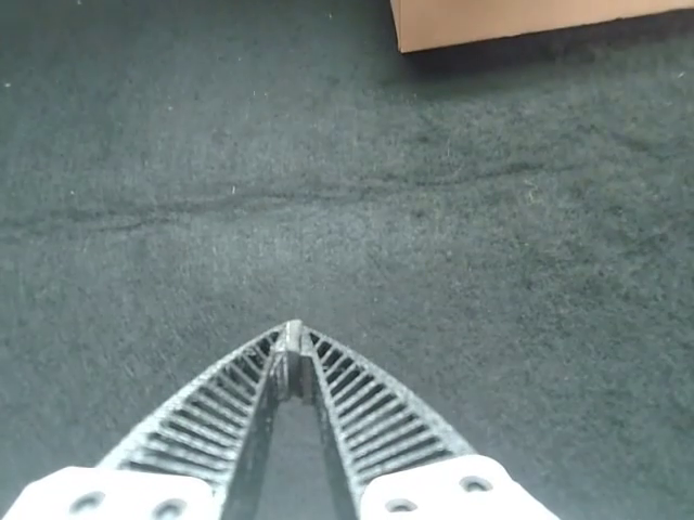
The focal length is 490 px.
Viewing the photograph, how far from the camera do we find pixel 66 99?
0.275 m

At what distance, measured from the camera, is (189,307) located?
21.1 cm

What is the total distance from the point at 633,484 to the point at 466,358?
65 mm

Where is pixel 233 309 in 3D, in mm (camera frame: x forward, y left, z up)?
(207, 43, -24)

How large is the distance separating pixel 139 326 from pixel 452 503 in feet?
0.561

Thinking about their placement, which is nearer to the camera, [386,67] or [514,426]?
[514,426]

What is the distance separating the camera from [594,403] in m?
0.173

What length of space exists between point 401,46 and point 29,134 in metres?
0.205

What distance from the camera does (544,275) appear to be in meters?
0.196

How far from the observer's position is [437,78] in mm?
246

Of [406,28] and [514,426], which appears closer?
[514,426]

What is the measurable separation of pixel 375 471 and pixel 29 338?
0.196 metres

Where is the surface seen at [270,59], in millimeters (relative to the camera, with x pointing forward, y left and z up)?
(266, 36, 103)

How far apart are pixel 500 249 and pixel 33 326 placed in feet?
0.673

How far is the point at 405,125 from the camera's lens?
0.237 m

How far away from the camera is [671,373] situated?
0.568ft

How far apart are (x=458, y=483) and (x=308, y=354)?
0.159ft

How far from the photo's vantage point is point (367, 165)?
230 mm

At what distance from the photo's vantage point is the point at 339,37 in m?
0.267

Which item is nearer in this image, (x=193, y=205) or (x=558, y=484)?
(x=558, y=484)

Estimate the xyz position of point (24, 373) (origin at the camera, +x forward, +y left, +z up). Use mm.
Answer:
(211, 133, -52)
